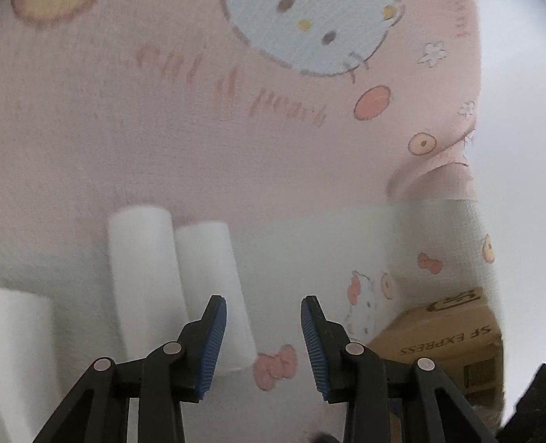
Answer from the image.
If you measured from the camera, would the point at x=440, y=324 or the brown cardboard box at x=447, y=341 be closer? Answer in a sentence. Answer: In this photo, of the point at x=440, y=324 and the brown cardboard box at x=447, y=341, the one closer to the camera is the brown cardboard box at x=447, y=341.
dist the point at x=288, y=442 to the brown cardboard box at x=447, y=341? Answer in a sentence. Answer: From the point at x=288, y=442 to the brown cardboard box at x=447, y=341 it is 189 mm.
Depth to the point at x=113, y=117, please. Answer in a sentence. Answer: The point at x=113, y=117 sits 127 mm from the camera.
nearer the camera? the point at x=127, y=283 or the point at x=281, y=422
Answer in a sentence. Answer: In the depth comparison of the point at x=127, y=283 and the point at x=281, y=422, the closer one is the point at x=127, y=283.
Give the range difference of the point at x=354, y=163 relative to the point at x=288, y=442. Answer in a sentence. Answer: Measured from the camera, the point at x=354, y=163 sits behind the point at x=288, y=442 by 207 mm.
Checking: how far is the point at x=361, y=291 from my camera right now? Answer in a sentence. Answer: Seen from the camera, the point at x=361, y=291 lies at a depth of 345 mm.
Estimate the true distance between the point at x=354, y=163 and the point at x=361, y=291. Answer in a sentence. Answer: In the real scene, the point at x=354, y=163 and the point at x=361, y=291 are separated by 200 mm, point to point.
